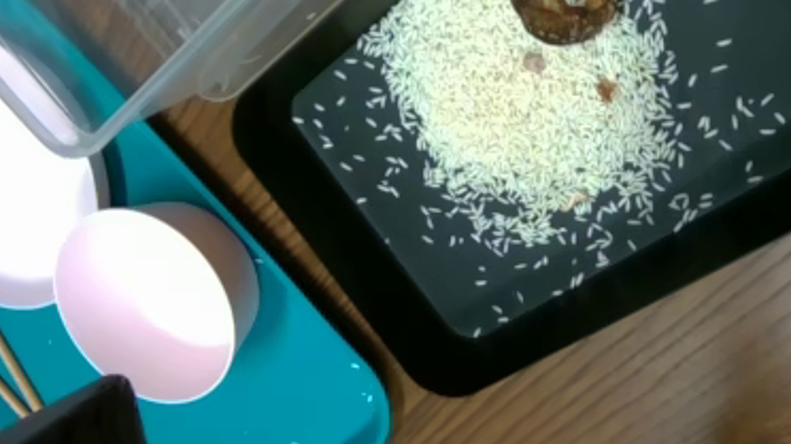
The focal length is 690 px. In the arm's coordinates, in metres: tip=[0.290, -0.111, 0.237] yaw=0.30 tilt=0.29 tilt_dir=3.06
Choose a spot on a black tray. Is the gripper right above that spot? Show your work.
Black tray: pixel (470, 311)
Where the gripper would land: (613, 80)
Error right in the image ≈ -0.067 m
Error up in the image ≈ -0.132 m
Image right, in the arm's axes = (cos(yaw), sin(yaw)) = (cos(0.30), sin(0.30)) = (0.955, 0.296)
Image up, in the arm's axes = (-sin(yaw), cos(yaw)) = (-0.296, 0.955)
Move = error right · image right + error up · image up = -0.067 · (0.955, 0.296) + (-0.132) · (-0.296, 0.955) = (-0.025, -0.146) m
Target = tip + move = (0.290, -0.111) + (-0.025, -0.146) = (0.265, -0.257) m
Length of the move = √((-0.025)² + (-0.146)²) = 0.148 m
Lined up (within 0.02 m)? 0.148 ≥ 0.02, so no
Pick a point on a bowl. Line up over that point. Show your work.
Bowl: pixel (156, 275)
Where the gripper would land: (613, 80)
Error right in the image ≈ -0.260 m
Error up in the image ≈ -0.132 m
Image right, in the arm's axes = (cos(yaw), sin(yaw)) = (cos(0.30), sin(0.30)) = (0.955, 0.296)
Image up, in the arm's axes = (-sin(yaw), cos(yaw)) = (-0.296, 0.955)
Move = error right · image right + error up · image up = -0.260 · (0.955, 0.296) + (-0.132) · (-0.296, 0.955) = (-0.209, -0.203) m
Target = tip + move = (0.290, -0.111) + (-0.209, -0.203) = (0.081, -0.314) m
Length of the move = √((-0.209)² + (-0.203)²) = 0.291 m
Lined up to begin with (within 0.02 m)? 0.291 ≥ 0.02, so no
